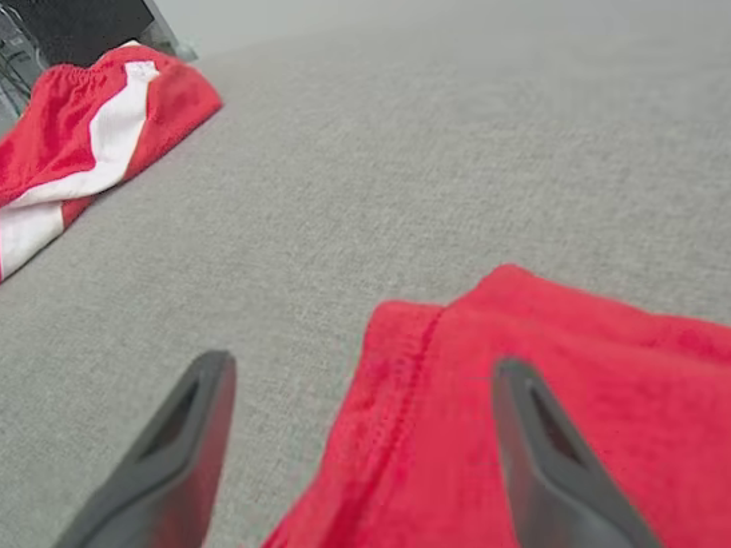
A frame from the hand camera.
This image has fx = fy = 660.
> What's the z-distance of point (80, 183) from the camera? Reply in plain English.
From the lens, point (80, 183) is about 40.5 cm away.
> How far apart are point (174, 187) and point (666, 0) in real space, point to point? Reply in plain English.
In the real scene, point (174, 187) and point (666, 0) are separated by 26.6 cm, point to point.
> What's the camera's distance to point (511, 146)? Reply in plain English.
From the look of it, point (511, 146) is 26.3 cm from the camera.
